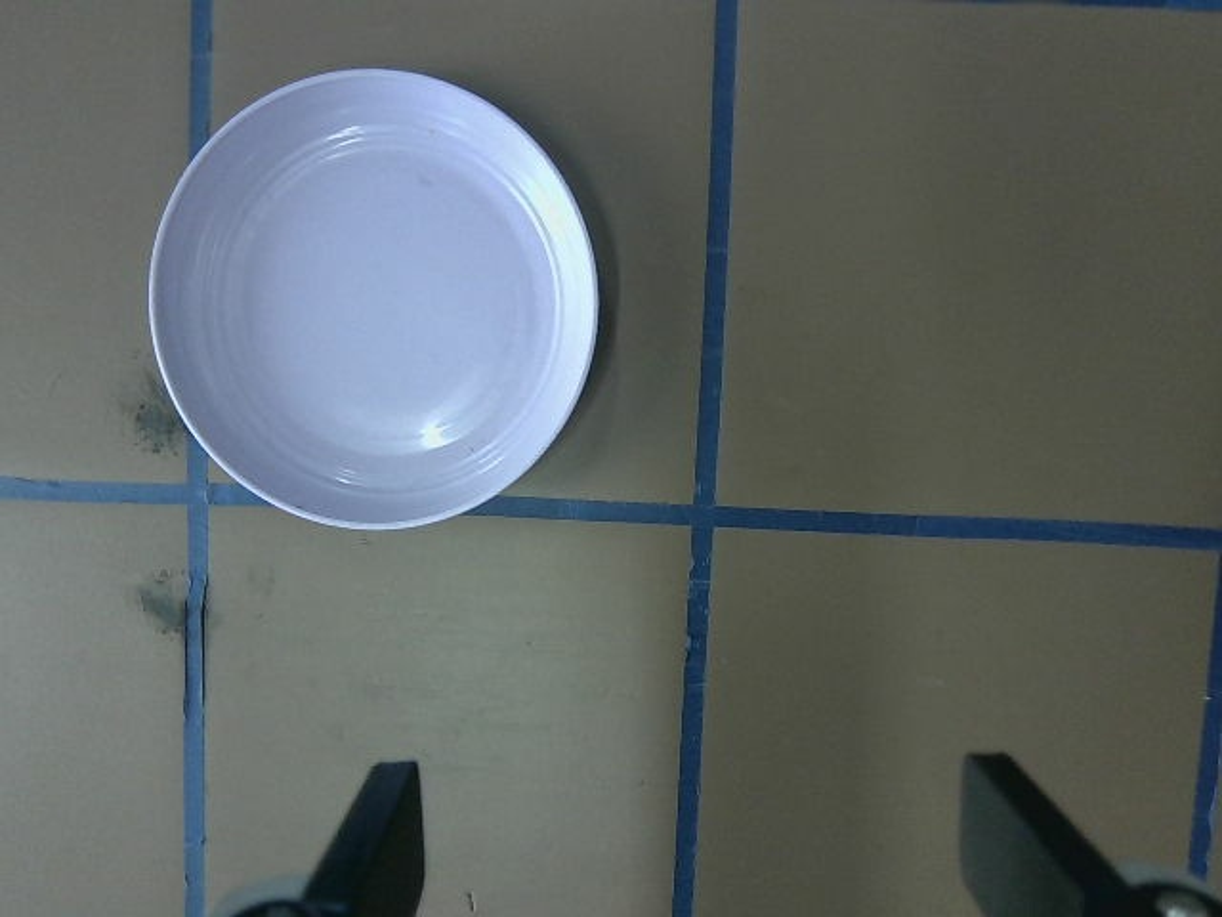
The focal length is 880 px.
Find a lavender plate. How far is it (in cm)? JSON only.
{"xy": [373, 295], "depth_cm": 40.9}
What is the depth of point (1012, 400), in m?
0.40
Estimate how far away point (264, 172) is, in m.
0.40
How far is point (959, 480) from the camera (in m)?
0.41
